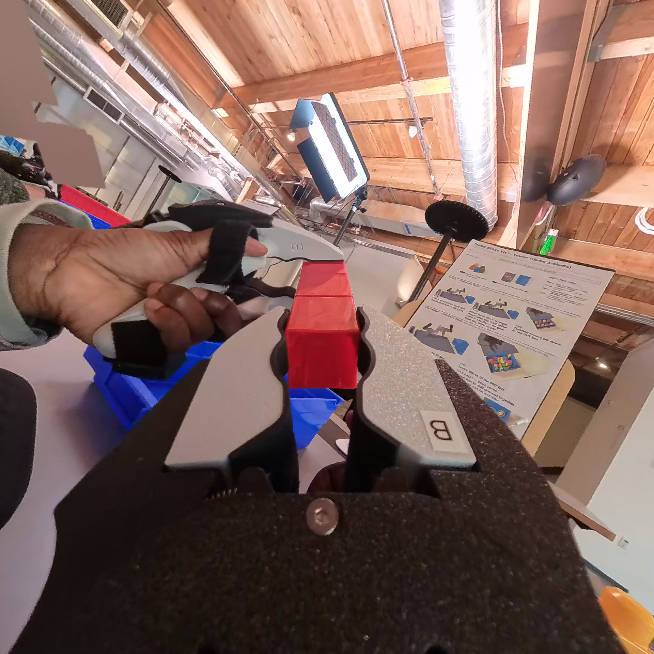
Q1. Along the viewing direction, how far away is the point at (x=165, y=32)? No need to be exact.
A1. 362 cm.

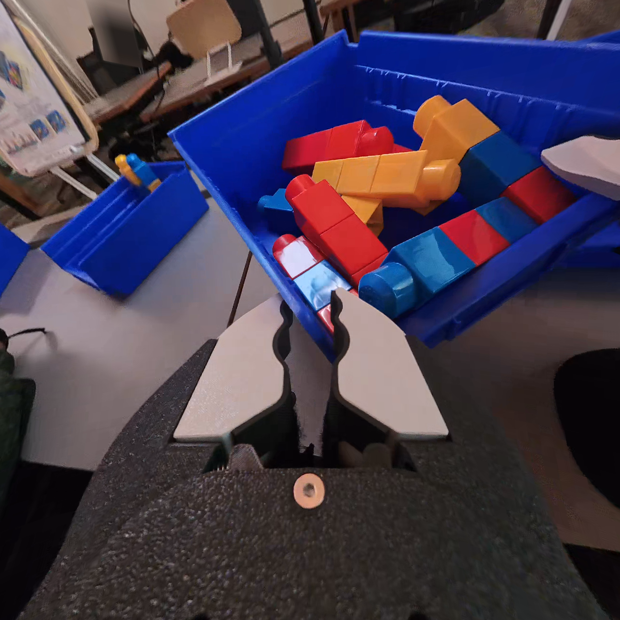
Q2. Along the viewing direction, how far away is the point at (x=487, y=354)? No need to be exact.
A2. 26 cm.

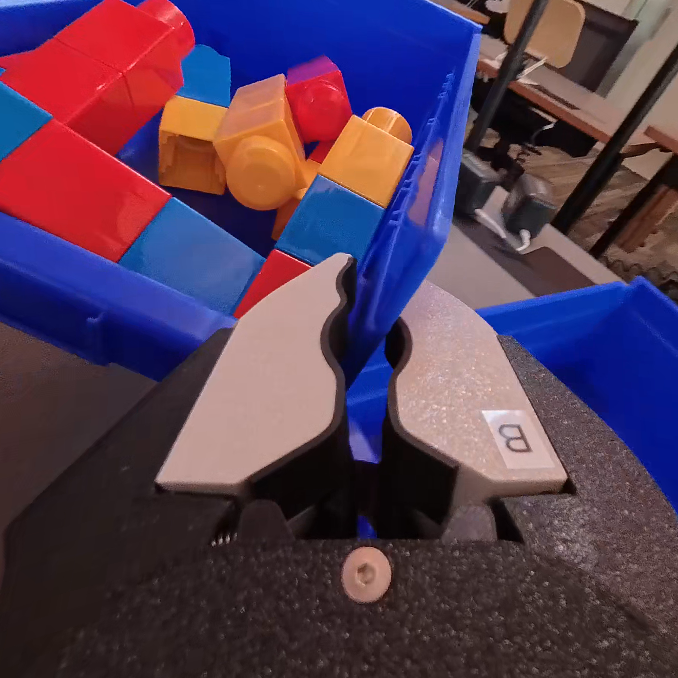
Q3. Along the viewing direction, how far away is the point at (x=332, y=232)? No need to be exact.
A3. 15 cm.

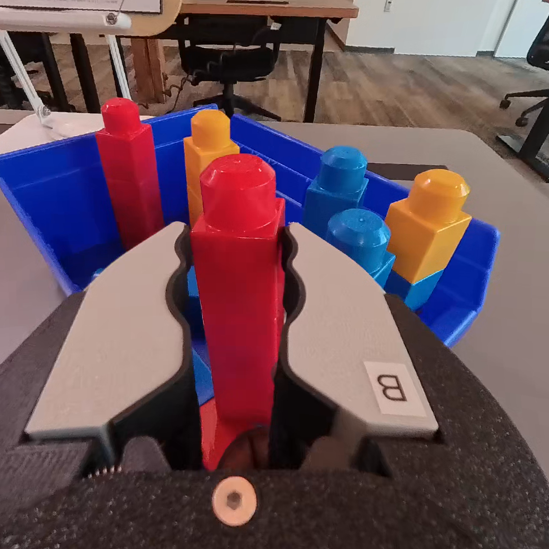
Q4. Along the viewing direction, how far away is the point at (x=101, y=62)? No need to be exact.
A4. 342 cm.

